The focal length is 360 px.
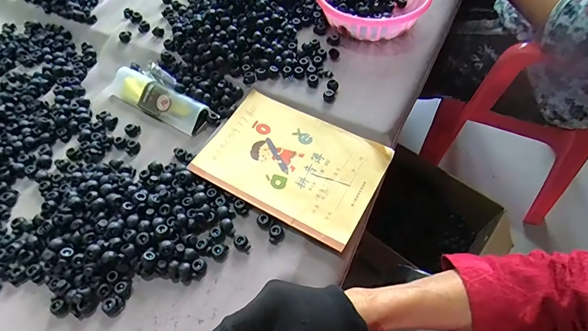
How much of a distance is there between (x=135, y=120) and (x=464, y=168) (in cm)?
100.8

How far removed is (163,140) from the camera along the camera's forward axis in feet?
1.593

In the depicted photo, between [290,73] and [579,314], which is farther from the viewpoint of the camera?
[290,73]

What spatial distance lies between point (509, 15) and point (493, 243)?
0.454 metres

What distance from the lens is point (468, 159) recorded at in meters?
1.120

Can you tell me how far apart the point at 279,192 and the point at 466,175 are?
958 millimetres

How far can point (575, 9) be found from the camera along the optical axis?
0.509 meters

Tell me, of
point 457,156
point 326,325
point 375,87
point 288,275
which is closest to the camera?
point 326,325

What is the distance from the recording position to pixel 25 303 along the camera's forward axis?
37.4cm

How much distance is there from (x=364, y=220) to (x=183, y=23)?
40.0 centimetres

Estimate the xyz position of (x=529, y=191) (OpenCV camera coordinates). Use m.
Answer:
(0.757, 0.083, 1.165)

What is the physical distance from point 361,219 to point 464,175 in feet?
2.985

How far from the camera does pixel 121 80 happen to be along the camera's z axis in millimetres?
530

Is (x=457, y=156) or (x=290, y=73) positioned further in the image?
(x=457, y=156)

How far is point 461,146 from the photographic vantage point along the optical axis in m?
1.081

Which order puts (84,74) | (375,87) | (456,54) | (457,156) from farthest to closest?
(457,156)
(456,54)
(84,74)
(375,87)

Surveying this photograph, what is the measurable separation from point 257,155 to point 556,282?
328mm

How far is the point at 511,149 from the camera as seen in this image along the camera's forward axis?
104.0cm

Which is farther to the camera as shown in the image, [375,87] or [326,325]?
[375,87]

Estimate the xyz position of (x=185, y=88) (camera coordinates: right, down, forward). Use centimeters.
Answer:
(-15.1, -10.7, 50.4)

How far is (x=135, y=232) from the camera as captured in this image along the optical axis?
389mm

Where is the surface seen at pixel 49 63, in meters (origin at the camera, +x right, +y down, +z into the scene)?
(-0.385, -0.161, 0.570)

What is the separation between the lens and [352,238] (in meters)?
0.396
